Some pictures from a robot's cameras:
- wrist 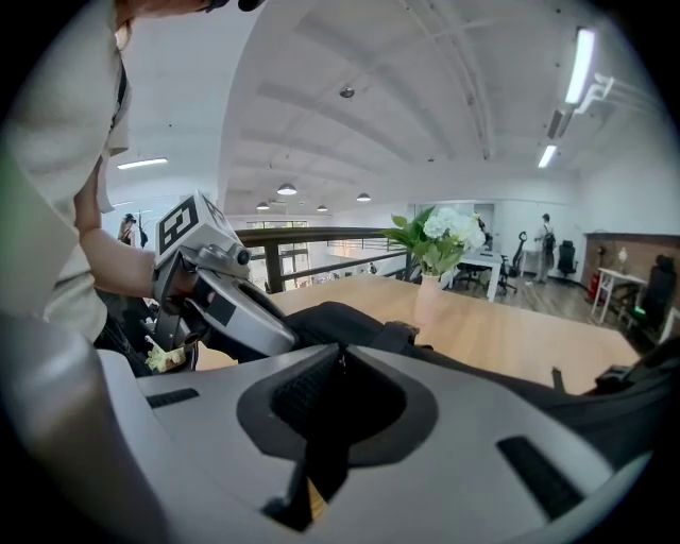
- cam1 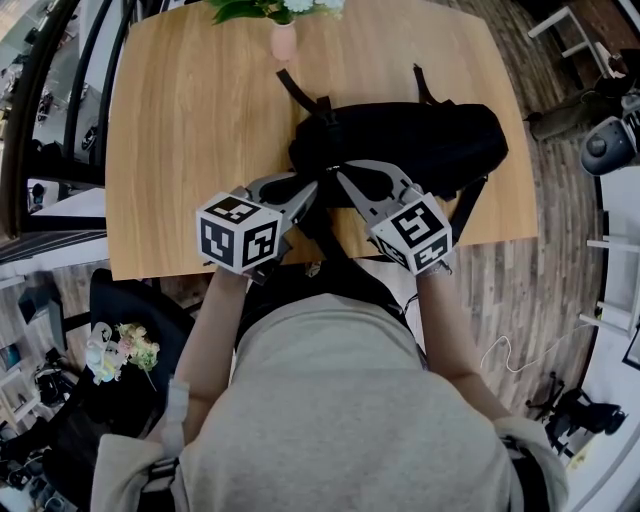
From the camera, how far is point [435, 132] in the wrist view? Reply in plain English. 2.88 meters from the camera.
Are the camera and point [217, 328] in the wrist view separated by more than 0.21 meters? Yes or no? no
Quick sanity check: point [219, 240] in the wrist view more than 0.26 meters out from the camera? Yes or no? no
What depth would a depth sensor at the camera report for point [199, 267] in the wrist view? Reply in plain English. Roughly 0.11 meters.
